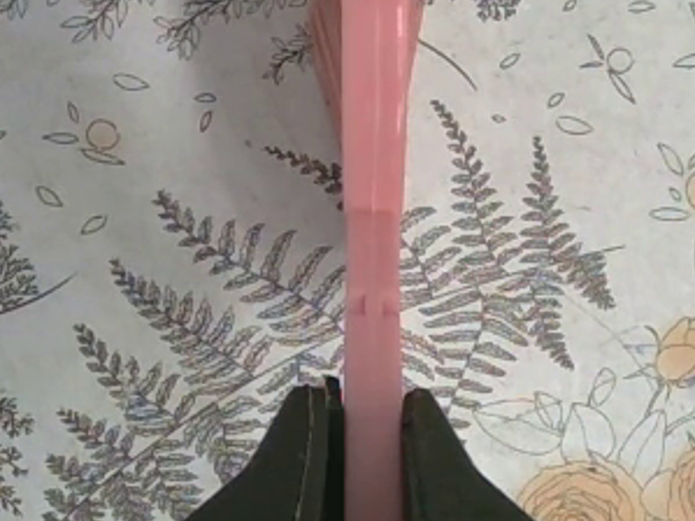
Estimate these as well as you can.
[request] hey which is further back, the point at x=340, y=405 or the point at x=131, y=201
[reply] the point at x=131, y=201
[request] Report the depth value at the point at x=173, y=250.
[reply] 24.6cm
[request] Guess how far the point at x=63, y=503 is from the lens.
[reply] 24.7cm
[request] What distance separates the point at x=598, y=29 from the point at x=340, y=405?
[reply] 16.3cm
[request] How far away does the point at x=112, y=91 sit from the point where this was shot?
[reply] 24.1cm
